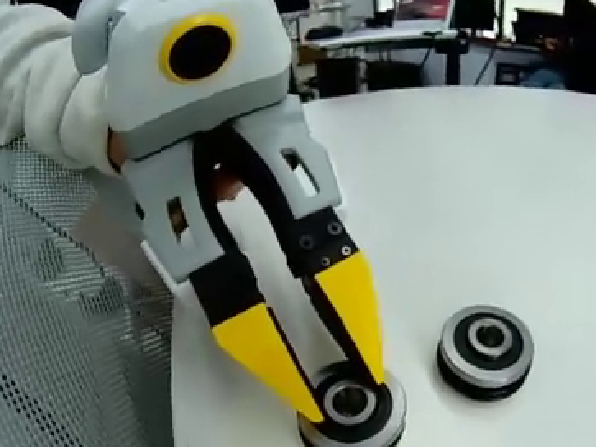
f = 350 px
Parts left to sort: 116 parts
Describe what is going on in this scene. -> A grey gripper with yellow-tipped fingers is reaching down to a round metal part at the edge of a white table. A similar part sits on the table to the right. A mesh chair is on the left, and a cluttered room with desks is in the background.
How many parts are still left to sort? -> 116 parts
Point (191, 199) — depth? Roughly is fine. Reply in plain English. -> The depth is 13 cm.
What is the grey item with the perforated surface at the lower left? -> A mesh chair
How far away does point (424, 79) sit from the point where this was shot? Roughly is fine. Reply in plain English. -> 213 cm, roughly.
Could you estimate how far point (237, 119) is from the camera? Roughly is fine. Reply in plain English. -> 14 cm or so.
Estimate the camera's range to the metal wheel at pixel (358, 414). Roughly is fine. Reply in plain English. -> 11 cm or so.
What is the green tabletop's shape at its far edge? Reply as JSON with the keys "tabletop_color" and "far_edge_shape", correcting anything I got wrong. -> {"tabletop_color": "white, not green", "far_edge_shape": "curved"}
